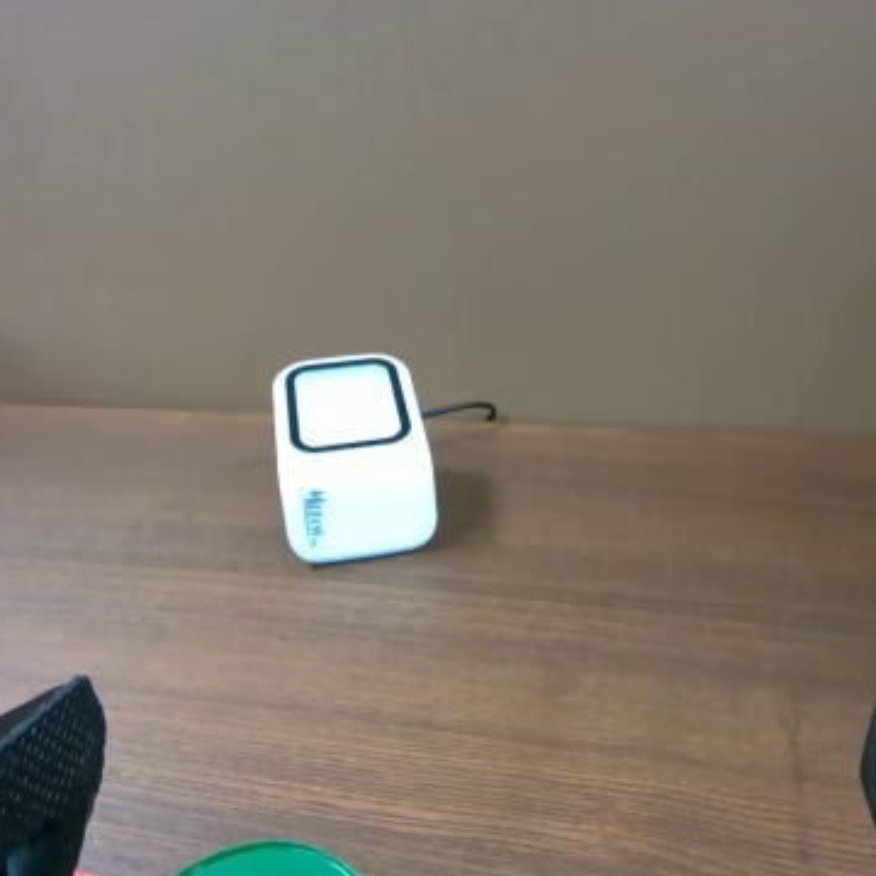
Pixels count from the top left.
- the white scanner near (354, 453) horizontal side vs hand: left
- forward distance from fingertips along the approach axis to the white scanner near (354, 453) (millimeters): 350
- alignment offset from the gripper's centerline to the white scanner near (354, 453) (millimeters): 79 left, then 133 down
